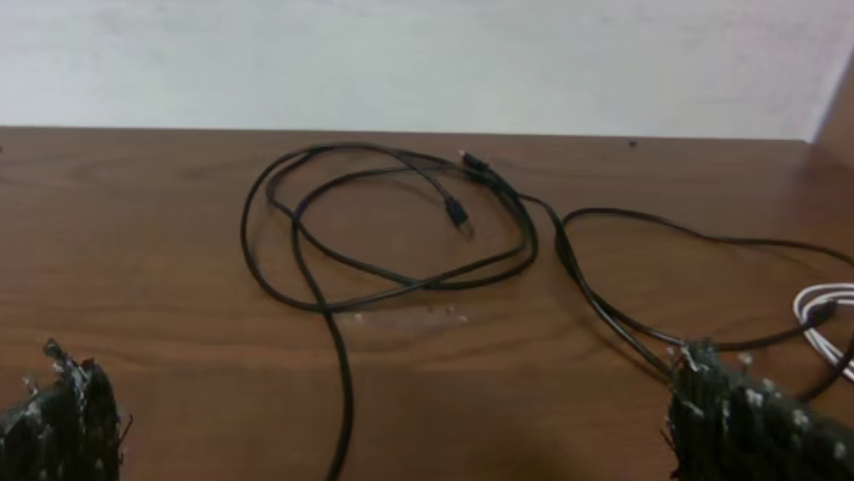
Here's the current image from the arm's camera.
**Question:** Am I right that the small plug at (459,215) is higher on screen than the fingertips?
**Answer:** yes

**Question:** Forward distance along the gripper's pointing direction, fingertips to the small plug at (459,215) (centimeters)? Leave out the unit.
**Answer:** 35.1

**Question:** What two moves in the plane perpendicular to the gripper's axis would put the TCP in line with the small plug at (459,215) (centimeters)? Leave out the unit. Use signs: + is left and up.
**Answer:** (-6.1, -12.4)

